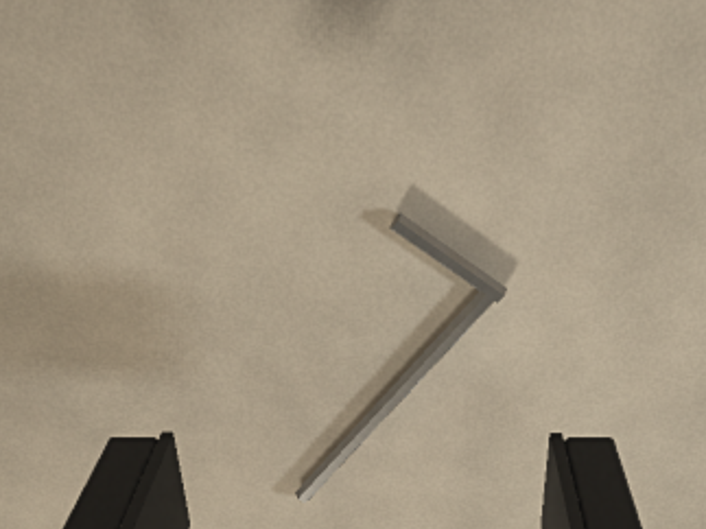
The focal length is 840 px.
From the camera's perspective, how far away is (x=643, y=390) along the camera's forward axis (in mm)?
181

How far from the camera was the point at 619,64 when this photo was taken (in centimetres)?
15.0

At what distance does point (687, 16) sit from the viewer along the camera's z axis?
0.146m

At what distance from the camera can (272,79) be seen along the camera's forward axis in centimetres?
15.7

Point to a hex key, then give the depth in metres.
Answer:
(427, 359), 0.177 metres

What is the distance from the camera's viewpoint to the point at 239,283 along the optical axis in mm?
176

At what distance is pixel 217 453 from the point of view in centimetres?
19.7

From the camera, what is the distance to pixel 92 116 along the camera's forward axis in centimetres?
16.3

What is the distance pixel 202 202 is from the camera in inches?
6.64
